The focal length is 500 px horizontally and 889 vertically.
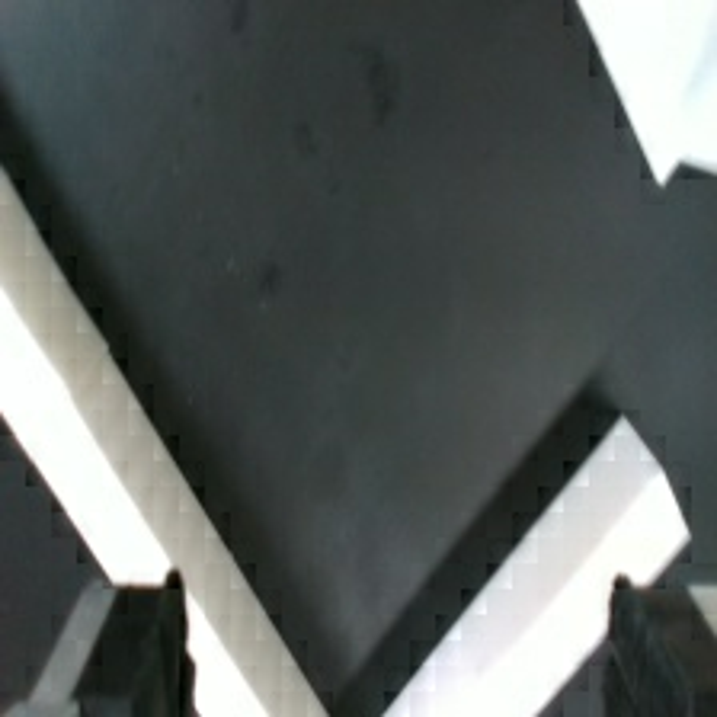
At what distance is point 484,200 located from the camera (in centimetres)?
19.8

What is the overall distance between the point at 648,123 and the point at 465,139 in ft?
0.226

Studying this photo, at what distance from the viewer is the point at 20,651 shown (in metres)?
0.227

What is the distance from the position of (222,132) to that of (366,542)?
11.3 cm

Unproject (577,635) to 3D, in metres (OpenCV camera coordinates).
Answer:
(0.084, 0.062, 0.198)

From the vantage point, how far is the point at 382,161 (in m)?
0.194

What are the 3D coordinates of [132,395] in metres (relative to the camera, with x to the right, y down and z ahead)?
(-0.094, 0.010, 0.207)

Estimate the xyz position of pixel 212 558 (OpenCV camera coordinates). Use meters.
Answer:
(-0.063, 0.048, 0.211)

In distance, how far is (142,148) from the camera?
19.1 centimetres

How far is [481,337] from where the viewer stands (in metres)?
0.208

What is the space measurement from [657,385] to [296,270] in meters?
0.153

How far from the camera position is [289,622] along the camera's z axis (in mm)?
229

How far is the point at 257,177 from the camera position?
19.4cm

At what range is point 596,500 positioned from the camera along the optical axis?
203 millimetres

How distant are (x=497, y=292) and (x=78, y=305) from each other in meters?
0.166

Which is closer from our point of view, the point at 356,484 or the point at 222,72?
the point at 222,72

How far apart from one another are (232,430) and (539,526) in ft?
0.440

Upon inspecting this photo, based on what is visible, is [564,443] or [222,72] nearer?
[222,72]

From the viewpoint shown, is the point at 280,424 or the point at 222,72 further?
the point at 280,424

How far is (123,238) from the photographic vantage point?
0.647ft

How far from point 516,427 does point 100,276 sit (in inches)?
6.80
